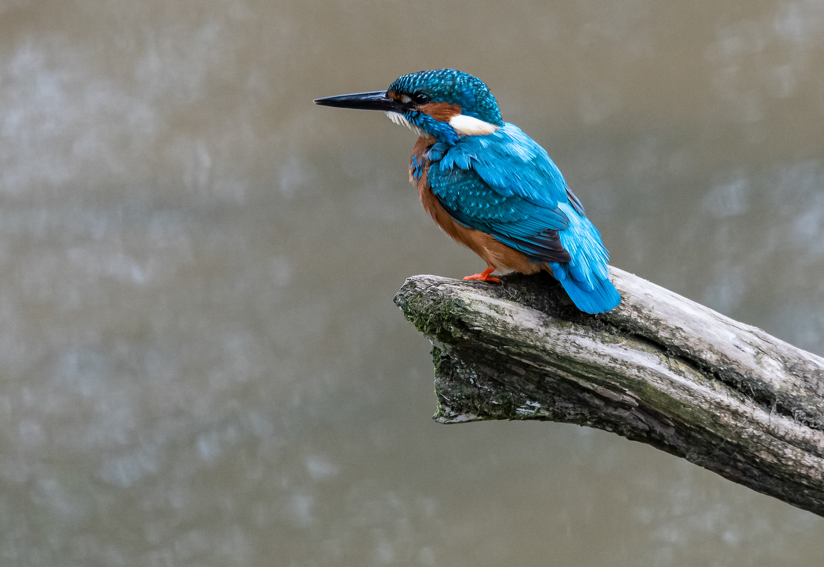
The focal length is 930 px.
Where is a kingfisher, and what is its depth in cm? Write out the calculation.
Location: (493, 185)
Endpoints: (394, 81), (614, 306)
Size in pixels = √((614 - 394)² + (306 - 81)²) = 315 px
Physical size ≈ 13.2 cm
Depth = focal length × physical size / size in pixels = 930 × 13.2 / 315 = 39.0 cm
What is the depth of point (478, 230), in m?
0.386
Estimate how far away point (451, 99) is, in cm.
40.6
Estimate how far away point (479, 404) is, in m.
0.378
